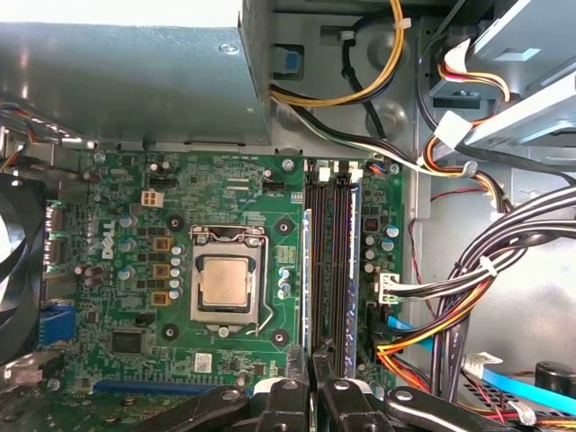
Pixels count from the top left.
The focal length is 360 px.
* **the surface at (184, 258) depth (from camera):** 24.3 centimetres
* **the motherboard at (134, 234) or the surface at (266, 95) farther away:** The motherboard at (134, 234)
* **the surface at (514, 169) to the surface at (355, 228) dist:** 9.7 centimetres
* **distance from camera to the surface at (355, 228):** 22.3 centimetres
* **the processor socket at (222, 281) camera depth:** 23.9 centimetres
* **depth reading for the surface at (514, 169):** 20.4 centimetres
